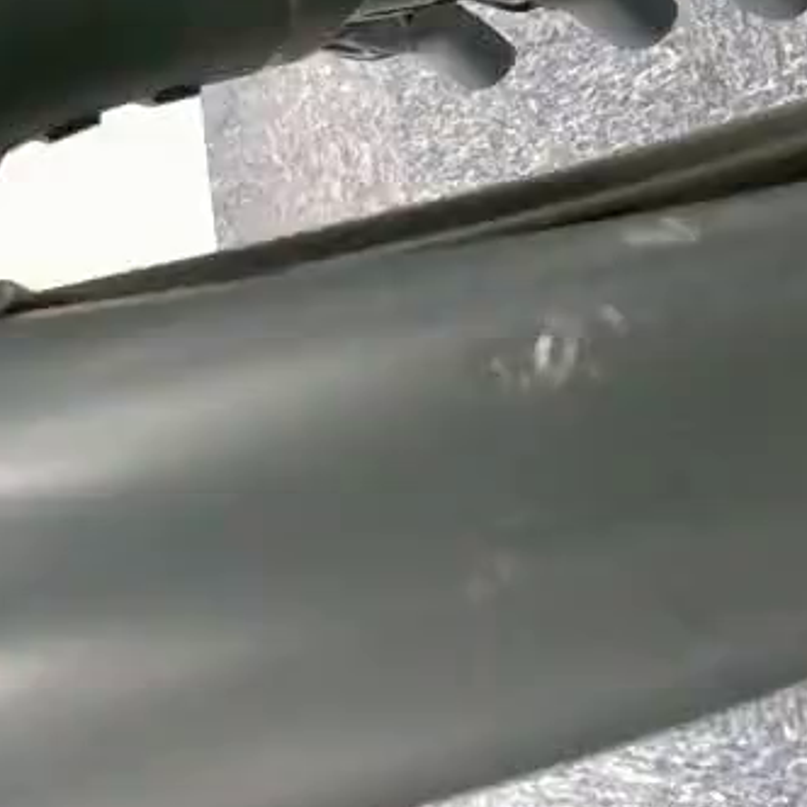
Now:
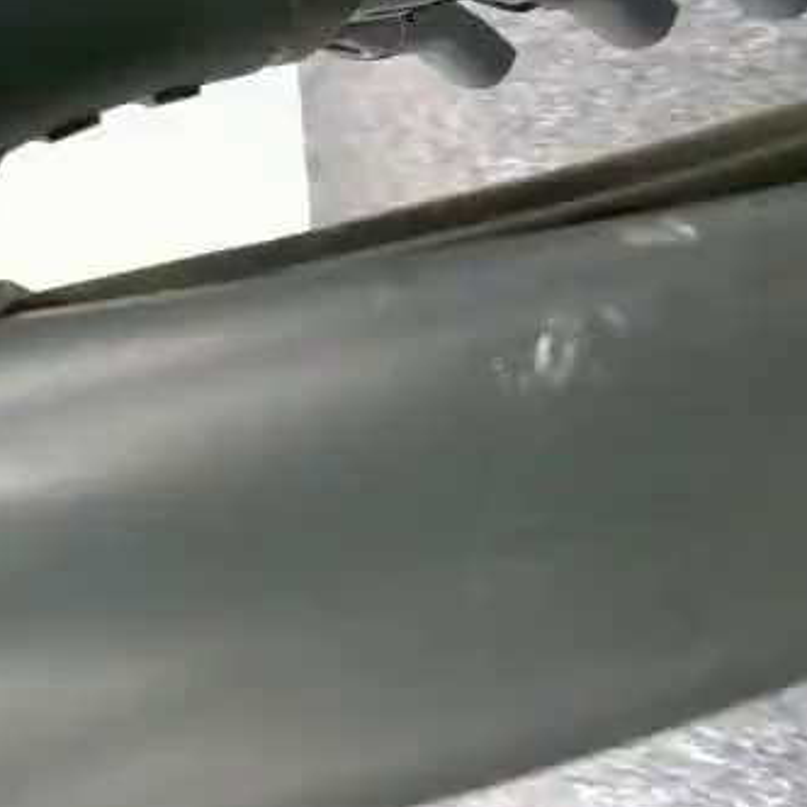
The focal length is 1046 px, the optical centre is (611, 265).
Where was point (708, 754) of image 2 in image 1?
[641, 774]
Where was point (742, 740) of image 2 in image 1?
[674, 756]
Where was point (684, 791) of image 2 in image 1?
out of view
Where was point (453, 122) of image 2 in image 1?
[365, 158]
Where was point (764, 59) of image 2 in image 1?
[669, 84]
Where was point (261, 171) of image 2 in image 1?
[169, 215]
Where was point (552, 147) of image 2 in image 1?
[465, 178]
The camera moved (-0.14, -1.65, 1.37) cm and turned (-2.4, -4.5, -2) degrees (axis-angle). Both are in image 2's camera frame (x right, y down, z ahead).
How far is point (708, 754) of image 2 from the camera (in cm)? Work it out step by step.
Match in image 1: (641, 774)
Lens distortion: small
With the camera's turn undone = (641, 774) rotated by (2.4, 4.5, 2) degrees = (705, 725)
Shift in y = 725 − 754 = -29 px
Pixels from centre = 725 − 265 = 460 px
Depth = (focal length × move down − pixels from centre × move ahead) / shift = (1046 × (-1.65) − 460 × 1.37) / (-29) = (-1725.9 − 630.2) / (-29) = -2356.1 / (-29) = 81.2 cm
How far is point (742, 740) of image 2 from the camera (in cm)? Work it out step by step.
Match in image 1: (674, 756)
Lens distortion: small
With the camera's turn undone = (674, 756) rotated by (2.4, 4.5, 2) degrees = (739, 710)
Shift in y = 710 − 740 = -30 px
Pixels from centre = 710 − 265 = 445 px
Depth = (focal length × move down − pixels from centre × move ahead) / shift = (1046 × (-1.65) − 445 × 1.37) / (-30) = (-1725.9 − 609.65) / (-30) = -2335.55 / (-30) = 77.9 cm
